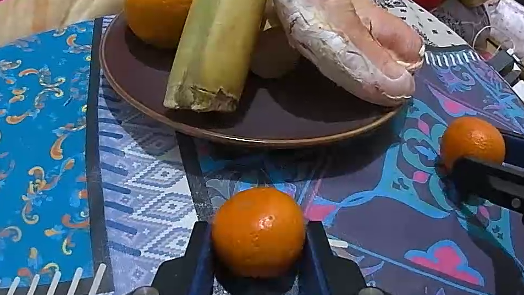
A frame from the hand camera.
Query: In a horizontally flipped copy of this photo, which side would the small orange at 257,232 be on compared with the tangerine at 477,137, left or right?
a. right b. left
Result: a
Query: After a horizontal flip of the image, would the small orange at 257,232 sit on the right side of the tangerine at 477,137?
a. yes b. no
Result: a
